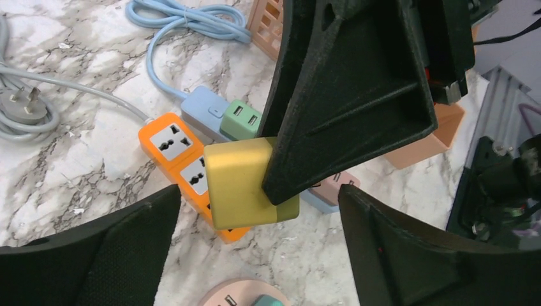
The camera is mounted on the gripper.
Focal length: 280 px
**So how far is pixel (508, 197) from pixel (263, 76)?
A: 26.7 inches
B: 16.5 inches
C: 70.0 inches
D: 43.2 inches**
B

**I'm wondering how far pixel (443, 196) is from pixel (166, 141).
A: 16.3 inches
B: 10.2 inches
C: 6.4 inches
D: 4.0 inches**
A

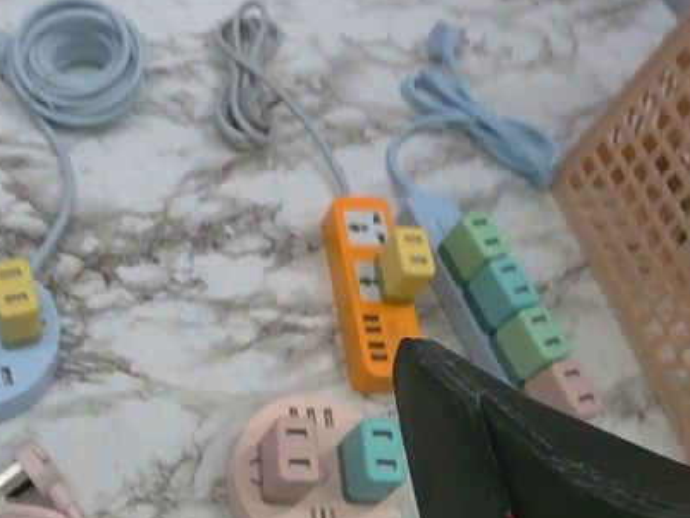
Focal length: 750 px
**So how far is pixel (613, 374) from pixel (635, 105)?
A: 16.4 inches
B: 4.4 inches
C: 8.5 inches**
C

**I'm wondering how far pixel (136, 4) is from pixel (157, 401).
A: 9.5 inches
B: 5.5 inches
C: 28.3 inches
D: 16.4 inches**
D

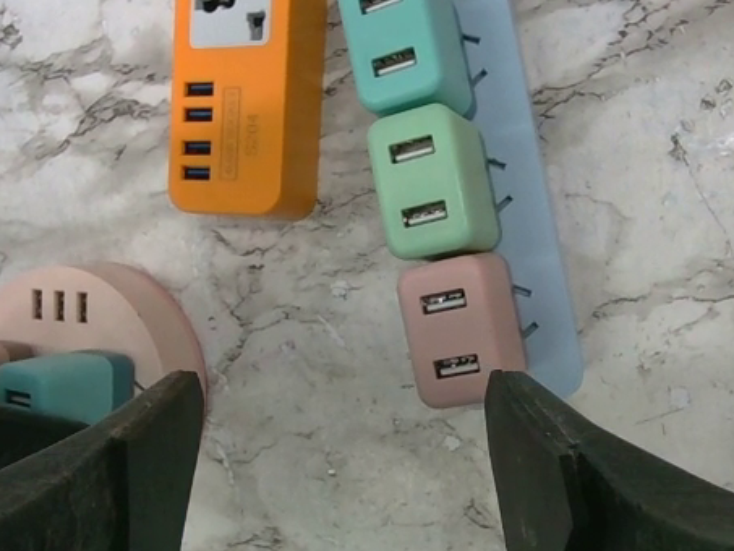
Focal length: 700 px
**So how far is pixel (130, 414) from pixel (716, 205)?
A: 16.9 inches
B: 7.9 inches**
B

**I'm wondering how far pixel (206, 252) is from pixel (731, 119).
A: 33.1 inches
B: 16.4 inches
C: 66.9 inches
D: 8.1 inches**
D

